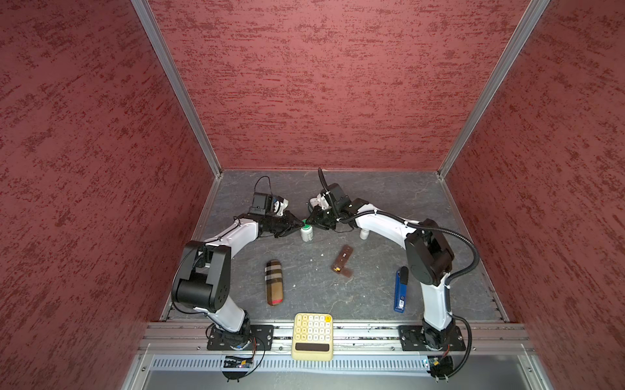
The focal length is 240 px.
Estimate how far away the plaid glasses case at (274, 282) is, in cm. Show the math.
Physical span ~ 15.9 cm
Edges: (273, 259), (276, 305)
Apparent span = sqrt((276 - 273)**2 + (305 - 259)**2) = 46 px
Distance = focal length * physical span / apparent span = 240 * 15.9 / 46 = 83.0 cm
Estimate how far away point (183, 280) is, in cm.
47.1
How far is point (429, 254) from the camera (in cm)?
52.5
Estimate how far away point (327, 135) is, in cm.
109.4
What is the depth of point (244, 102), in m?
0.97
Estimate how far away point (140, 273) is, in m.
0.74
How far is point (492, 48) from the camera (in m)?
0.81
